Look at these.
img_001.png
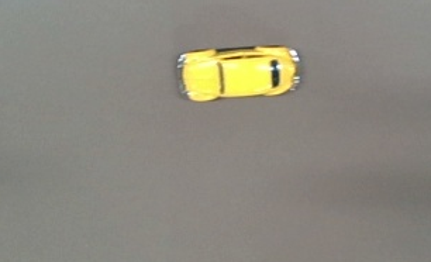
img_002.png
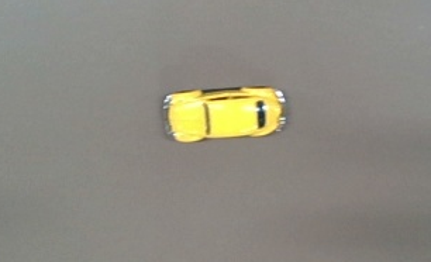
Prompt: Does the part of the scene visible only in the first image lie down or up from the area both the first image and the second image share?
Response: down

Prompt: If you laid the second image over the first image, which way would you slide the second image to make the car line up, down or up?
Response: up

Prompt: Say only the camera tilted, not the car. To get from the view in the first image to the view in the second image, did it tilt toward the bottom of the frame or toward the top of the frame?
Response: toward the top of the frame

